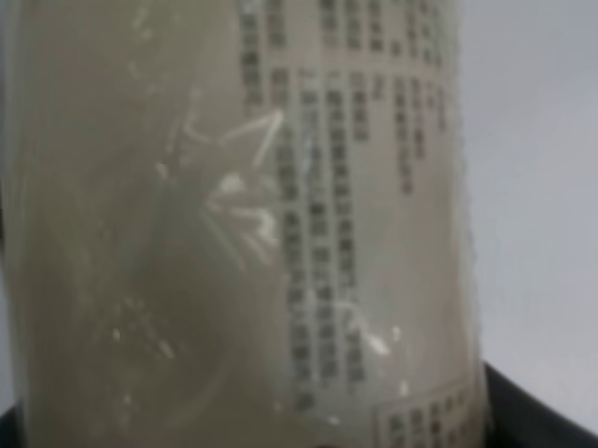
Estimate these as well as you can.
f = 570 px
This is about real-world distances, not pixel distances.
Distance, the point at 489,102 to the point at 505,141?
0.9 inches
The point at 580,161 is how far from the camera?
12.5 inches
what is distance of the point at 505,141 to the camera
12.5 inches
